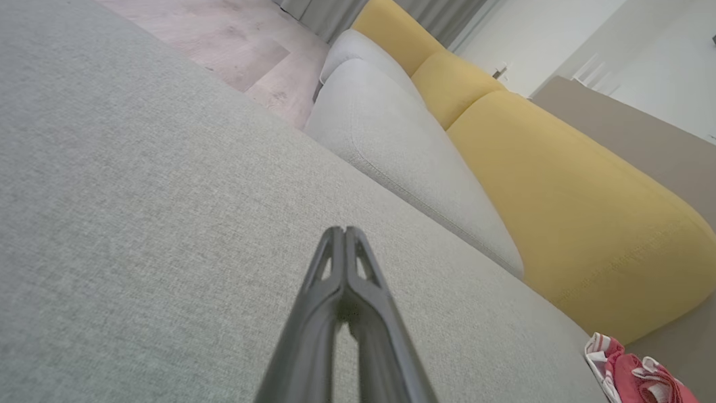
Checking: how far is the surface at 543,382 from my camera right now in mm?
It's about 320 millimeters away.
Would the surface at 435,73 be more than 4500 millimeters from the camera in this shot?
No
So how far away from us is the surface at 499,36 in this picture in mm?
Close to 2573 millimeters.
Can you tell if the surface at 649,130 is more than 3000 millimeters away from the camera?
No
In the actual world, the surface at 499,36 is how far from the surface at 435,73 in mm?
It comes to 747 millimeters.
